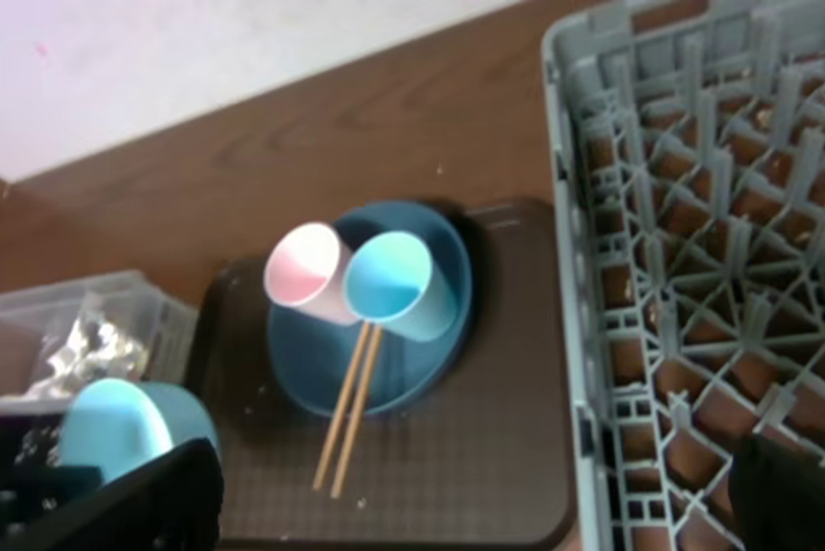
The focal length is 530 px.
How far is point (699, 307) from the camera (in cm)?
37.2
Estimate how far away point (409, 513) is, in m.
0.42
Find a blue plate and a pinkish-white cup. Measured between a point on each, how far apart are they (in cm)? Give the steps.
Blue plate: at (312, 344), depth ≈ 50.4 cm
Pinkish-white cup: at (304, 269), depth ≈ 48.4 cm
Offset in the image plane ≈ 7.2 cm
Depth offset = 50.4 − 48.4 = 2.0 cm
Distance = √(offset in the image plane² + depth offset²) = √(7.2² + 2.0²) = 7.5 cm
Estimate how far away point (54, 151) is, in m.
0.86
